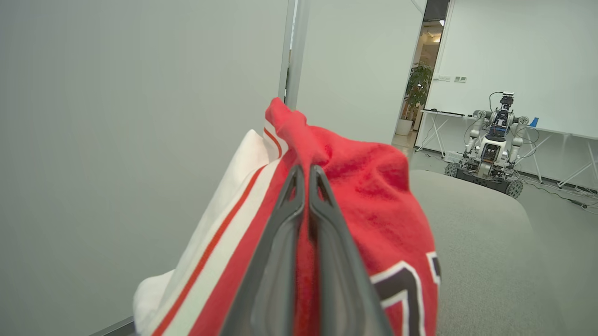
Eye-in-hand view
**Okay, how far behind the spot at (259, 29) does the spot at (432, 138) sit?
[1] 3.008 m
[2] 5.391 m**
[1]

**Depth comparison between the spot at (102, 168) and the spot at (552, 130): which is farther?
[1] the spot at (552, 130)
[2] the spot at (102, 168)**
[1]

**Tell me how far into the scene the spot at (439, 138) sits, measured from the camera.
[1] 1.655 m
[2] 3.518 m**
[2]

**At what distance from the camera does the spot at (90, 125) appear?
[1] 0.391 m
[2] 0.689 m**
[1]

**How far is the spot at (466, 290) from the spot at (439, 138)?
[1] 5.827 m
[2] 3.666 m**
[2]

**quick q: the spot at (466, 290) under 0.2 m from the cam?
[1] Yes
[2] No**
[2]

